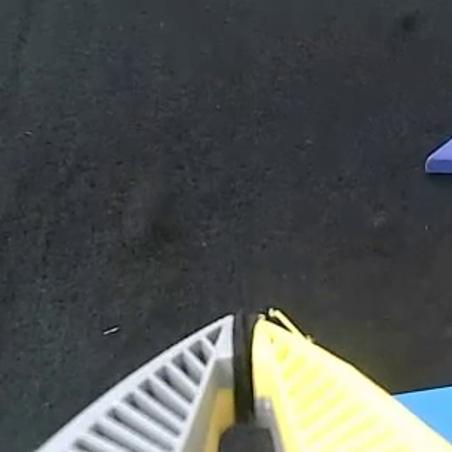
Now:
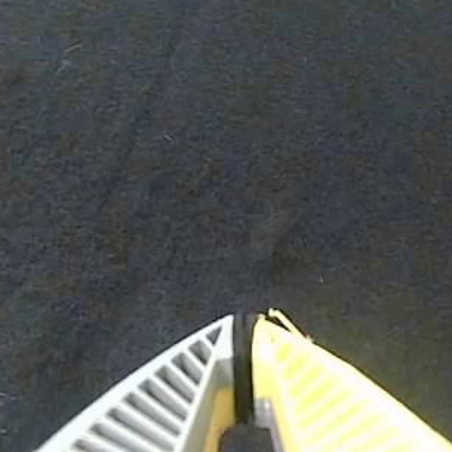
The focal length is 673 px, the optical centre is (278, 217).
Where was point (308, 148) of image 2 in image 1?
[177, 115]
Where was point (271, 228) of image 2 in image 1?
[148, 203]
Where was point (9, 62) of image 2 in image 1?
out of view
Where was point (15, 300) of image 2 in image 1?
out of view
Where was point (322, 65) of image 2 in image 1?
[181, 27]
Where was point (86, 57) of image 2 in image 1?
out of view
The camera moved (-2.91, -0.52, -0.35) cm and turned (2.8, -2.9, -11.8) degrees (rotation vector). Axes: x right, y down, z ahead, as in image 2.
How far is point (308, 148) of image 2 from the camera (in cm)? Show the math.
Match in image 1: (177, 115)
Lens distortion: small
Without the rotation = (177, 115) rotated by (-2.8, 2.9, 11.8) degrees = (231, 134)
Parallax in x = 231 - 308 = -77 px
Pixels from centre = 231 - 278 = -47 px
Depth = (focal length * move right - pixels from centre * move ahead) / parallax = (673 * (-2.91) - (-47) * (-0.35)) / (-77) = (-1958.43 - 16.45) / (-77) = -1974.88 / (-77) = 25.6 cm
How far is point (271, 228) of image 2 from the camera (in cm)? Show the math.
Match in image 1: (148, 203)
Lens distortion: small
Without the rotation = (148, 203) rotated by (-2.8, 2.9, 11.8) degrees = (185, 213)
Parallax in x = 185 - 271 = -86 px
Pixels from centre = 185 - 278 = -93 px
Depth = (focal length * move right - pixels from centre * move ahead) / parallax = (673 * (-2.91) - (-93) * (-0.35)) / (-86) = (-1958.43 - 32.55) / (-86) = -1990.98 / (-86) = 23.2 cm
